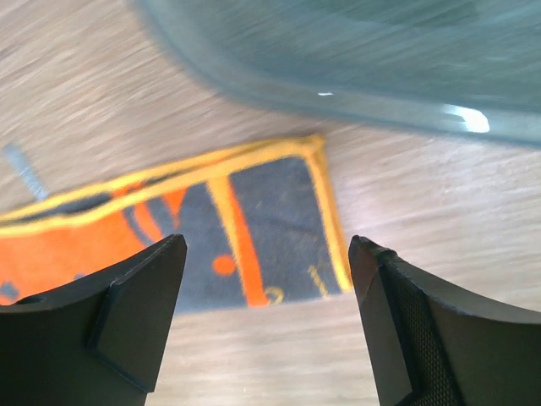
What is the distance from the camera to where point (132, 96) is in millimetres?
246

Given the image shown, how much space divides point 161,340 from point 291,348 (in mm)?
203

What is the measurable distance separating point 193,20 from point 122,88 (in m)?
0.075

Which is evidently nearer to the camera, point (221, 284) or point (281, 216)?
point (281, 216)

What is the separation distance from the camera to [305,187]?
0.234 m

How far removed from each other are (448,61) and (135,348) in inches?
8.30

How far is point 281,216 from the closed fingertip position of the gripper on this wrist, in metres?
0.097

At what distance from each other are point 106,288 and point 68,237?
0.270 m

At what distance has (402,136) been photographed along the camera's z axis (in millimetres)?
211

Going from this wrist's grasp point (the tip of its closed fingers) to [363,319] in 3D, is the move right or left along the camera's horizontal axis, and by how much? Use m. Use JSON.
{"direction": "right", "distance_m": 0.039}

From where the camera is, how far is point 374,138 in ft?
0.706

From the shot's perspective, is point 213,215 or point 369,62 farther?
point 213,215

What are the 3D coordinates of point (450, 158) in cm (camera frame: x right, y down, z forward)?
(11.4, -2.8, 20.8)

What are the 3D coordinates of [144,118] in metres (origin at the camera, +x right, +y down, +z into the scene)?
(-0.097, -0.064, 0.250)

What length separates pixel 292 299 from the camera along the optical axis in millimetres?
273

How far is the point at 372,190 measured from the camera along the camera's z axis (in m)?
0.228

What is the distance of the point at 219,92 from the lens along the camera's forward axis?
22.9 centimetres

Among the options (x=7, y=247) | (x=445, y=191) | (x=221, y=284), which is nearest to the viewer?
(x=445, y=191)

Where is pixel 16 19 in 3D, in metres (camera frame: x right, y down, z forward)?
(-0.192, -0.137, 0.247)

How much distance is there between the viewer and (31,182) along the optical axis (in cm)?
29.9

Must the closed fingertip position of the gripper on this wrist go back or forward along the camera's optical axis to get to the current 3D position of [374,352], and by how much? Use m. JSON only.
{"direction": "back", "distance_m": 0.035}

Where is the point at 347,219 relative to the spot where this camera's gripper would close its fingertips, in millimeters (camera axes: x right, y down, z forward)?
(57, -6, 91)

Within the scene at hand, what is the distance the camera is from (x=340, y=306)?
269 mm

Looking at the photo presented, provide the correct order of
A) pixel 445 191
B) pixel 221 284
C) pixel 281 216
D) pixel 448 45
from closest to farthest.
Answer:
pixel 448 45
pixel 445 191
pixel 281 216
pixel 221 284

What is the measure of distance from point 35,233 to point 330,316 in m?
0.290

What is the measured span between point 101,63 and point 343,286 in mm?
248
